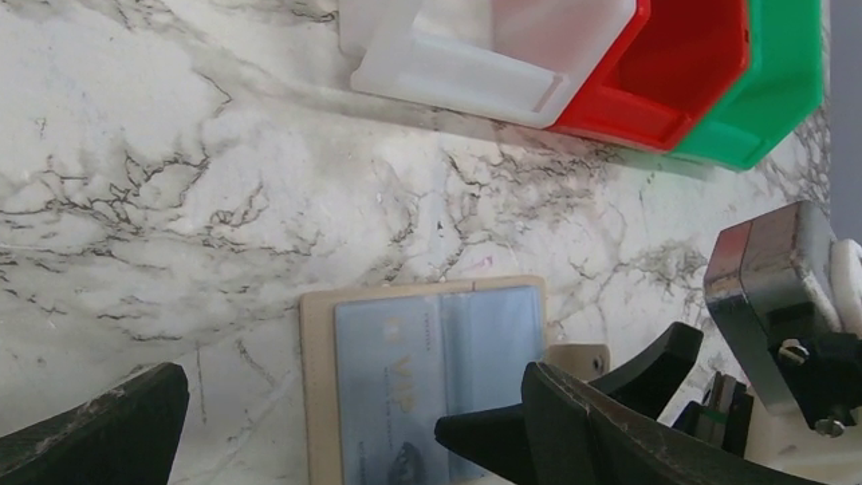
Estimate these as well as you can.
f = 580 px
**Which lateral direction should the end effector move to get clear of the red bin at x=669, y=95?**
left

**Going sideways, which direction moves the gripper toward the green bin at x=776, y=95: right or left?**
right

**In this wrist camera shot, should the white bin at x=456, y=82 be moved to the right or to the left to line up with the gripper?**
left

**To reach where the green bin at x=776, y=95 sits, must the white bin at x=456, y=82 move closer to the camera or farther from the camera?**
farther

